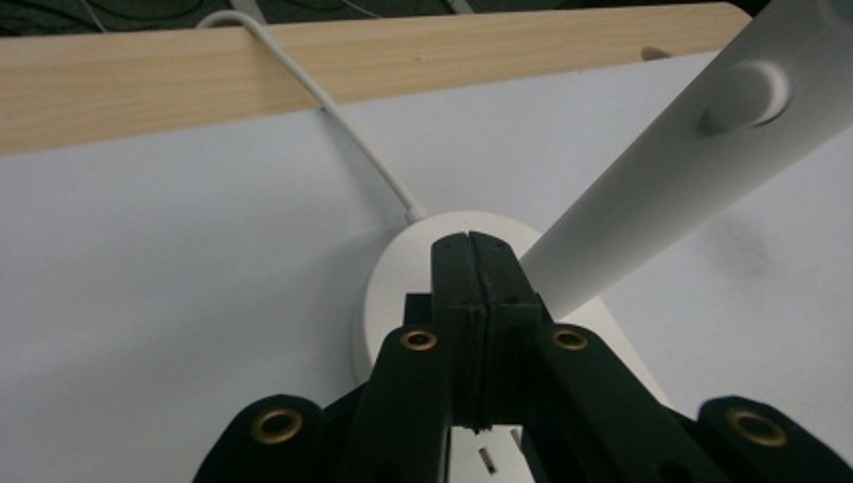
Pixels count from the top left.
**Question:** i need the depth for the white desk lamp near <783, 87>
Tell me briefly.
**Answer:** The estimated depth of the white desk lamp near <783, 87> from the camera is 6 cm.

